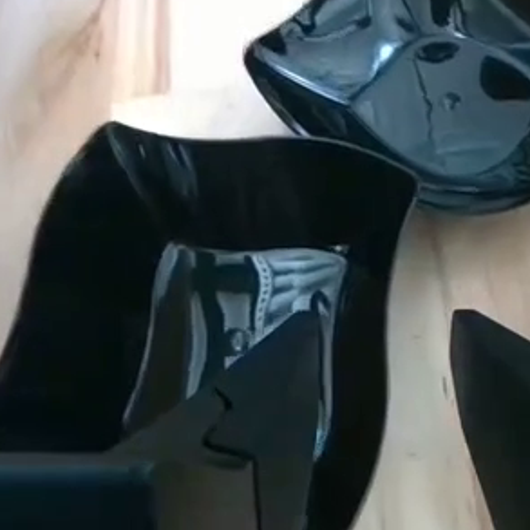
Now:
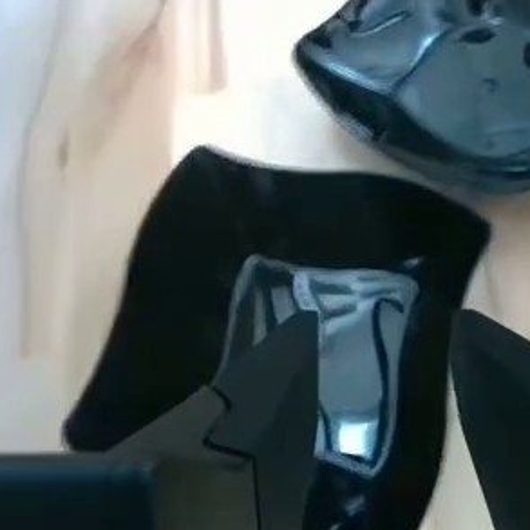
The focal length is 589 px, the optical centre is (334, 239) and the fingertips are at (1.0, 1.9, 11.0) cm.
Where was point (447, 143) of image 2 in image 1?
[404, 159]
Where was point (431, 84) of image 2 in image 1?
[390, 95]
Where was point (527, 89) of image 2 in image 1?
[489, 107]
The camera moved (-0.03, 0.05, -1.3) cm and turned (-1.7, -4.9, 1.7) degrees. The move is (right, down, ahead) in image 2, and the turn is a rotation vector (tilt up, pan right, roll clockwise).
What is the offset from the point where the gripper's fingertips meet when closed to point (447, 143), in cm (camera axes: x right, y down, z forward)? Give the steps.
Same point in image 1: (404, 159)
Lens distortion: small
Without the rotation = (404, 159) rotated by (1.7, 4.9, -1.7) degrees = (453, 137)
Disparity in x = 453 − 447 = 6 px, too small to triangulate
Depth by eye ≈ 17.3 cm
Right of the camera = (x − centre x) × depth / focal length = (447 − 334) × 17.3 / 589 = 3.3 cm
Down from the camera = (y − centre y) × depth / focal length = (143 − 239) × 17.3 / 589 = -2.8 cm
From the fingertips = (right, down, depth) − fingertips = (3.3, -2.8, 17.3) − (1.0, 1.9, 11.0) = (2.3, -4.7, 6.3) cm
Would the fingertips close on that exact spot? no
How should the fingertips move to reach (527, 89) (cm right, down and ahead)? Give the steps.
Same point in image 1: (489, 107)
Lens distortion: small
Without the rotation = (489, 107) rotated by (1.7, 4.9, -1.7) degrees = (541, 79)
Disparity in x = 541 − 527 = 14 px
Pixels from centre = 541 − 334 = 207 px
Depth = (focal length × move right − pixels from centre × move ahead) / disparity = (589 × (-0.03) − 207 × (-1.3)) / 14 = (-17.67 − (-269.1)) / 14 = 251.43 / 14 = 18.0 cm
Right of the camera = (x − centre x) × depth / focal length = (527 − 334) × 18.0 / 589 = 5.9 cm
Down from the camera = (y − centre y) × depth / focal length = (89 − 239) × 18.0 / 589 = -4.6 cm
From the fingertips = (right, down, depth) − fingertips = (5.9, -4.6, 18.0) − (1.0, 1.9, 11.0) = (4.9, -6.5, 7.0) cm
Would the fingertips close on that exact spot? no
